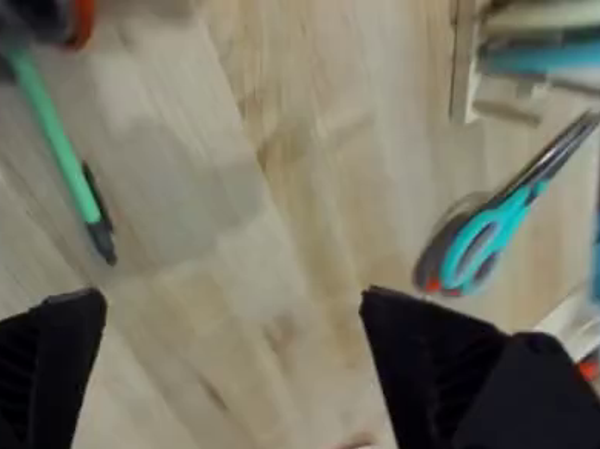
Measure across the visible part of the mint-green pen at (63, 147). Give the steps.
Actual size ≈ 13.1 cm
Edges: (17, 48), (116, 261)
Size in the image = √((116 - 17)² + (261 - 48)²) = 235 px
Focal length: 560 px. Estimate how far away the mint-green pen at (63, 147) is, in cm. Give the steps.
Distance from the camera = focal length × actual size / size in the image = 560 × 13.1 / 235 = 31.2 cm
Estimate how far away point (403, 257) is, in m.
0.47
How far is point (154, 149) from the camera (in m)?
0.33
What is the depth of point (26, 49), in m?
0.28
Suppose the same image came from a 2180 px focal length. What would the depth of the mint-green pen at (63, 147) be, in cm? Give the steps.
Distance from the camera = focal length × actual size / size in the image = 2180 × 13.1 / 235 = 121.5 cm
